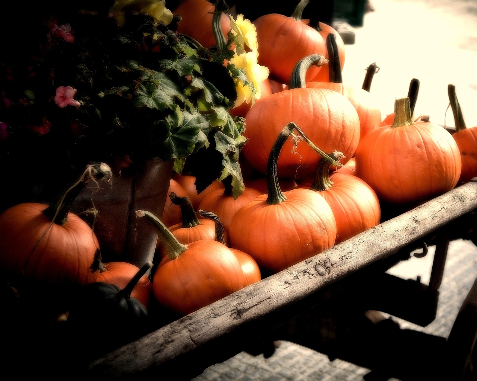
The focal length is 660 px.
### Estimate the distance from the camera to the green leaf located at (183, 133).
34.0 inches

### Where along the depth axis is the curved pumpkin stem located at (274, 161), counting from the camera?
39.5 inches

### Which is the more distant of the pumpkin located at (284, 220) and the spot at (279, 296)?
The pumpkin located at (284, 220)

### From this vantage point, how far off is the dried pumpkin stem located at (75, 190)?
31.7 inches

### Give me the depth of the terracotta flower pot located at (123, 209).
35.8 inches

